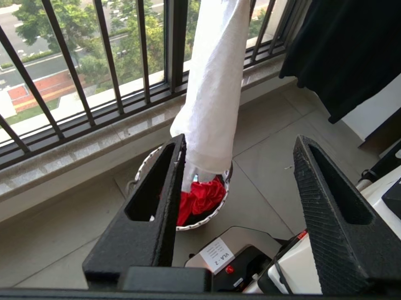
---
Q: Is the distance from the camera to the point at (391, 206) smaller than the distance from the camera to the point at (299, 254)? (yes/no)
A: Yes
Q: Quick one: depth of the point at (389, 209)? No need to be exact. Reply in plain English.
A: Depth: 24 cm.
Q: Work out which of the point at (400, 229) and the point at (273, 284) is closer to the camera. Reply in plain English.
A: the point at (400, 229)
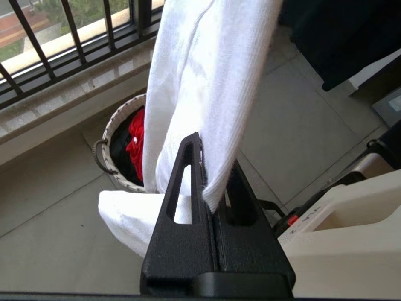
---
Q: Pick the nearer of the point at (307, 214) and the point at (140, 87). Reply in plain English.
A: The point at (307, 214) is in front.
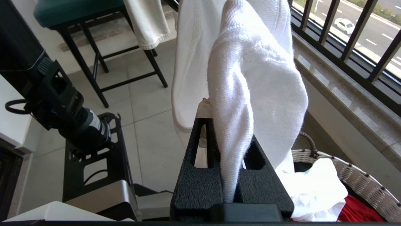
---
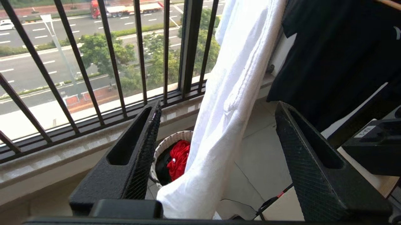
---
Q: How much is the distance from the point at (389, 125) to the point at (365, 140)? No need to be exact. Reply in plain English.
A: Roughly 5 cm.
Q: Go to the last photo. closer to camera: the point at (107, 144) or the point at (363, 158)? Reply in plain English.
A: The point at (363, 158) is nearer.
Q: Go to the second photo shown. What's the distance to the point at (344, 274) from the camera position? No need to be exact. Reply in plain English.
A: The point at (344, 274) sits about 25 cm away.
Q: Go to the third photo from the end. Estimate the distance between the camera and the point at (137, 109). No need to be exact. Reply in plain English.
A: I'd estimate 114 cm.
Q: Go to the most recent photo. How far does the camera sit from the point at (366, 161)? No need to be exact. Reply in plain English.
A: Roughly 24 cm.
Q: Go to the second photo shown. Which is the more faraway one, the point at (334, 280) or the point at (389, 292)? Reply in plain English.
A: The point at (334, 280), it's more distant.
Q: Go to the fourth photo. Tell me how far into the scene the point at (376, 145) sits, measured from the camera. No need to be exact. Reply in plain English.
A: Estimated at 23 cm.
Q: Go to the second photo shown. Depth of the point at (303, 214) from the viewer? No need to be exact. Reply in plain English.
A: 46 cm from the camera.
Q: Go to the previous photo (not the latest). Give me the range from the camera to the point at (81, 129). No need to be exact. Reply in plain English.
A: The point at (81, 129) sits about 49 cm away.
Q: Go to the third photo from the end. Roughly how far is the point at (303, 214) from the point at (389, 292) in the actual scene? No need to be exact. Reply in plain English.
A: Close to 24 cm.
